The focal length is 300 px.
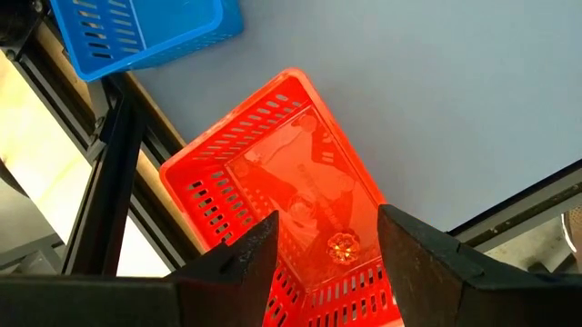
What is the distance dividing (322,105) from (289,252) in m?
0.128

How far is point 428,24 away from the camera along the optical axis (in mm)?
183

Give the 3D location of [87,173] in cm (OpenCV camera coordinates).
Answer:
(-19.4, 0.7, 27.5)

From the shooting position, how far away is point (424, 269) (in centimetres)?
7.3

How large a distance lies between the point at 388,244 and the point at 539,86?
0.158 meters

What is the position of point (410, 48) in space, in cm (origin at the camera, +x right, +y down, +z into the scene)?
(7.5, -7.6, 18.8)

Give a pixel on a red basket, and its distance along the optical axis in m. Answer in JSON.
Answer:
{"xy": [228, 183], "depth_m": 0.227}

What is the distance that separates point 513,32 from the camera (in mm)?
171

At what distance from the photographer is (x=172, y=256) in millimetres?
255

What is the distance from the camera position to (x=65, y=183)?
0.290m

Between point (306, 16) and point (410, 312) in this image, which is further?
point (306, 16)

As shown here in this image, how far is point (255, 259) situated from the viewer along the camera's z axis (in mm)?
68

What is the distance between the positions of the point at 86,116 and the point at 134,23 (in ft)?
0.322

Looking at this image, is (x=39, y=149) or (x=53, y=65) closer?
(x=53, y=65)

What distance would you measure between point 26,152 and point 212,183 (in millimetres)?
239

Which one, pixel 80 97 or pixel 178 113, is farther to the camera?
pixel 80 97

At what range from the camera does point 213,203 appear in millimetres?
207

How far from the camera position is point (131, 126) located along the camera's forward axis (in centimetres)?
21.5
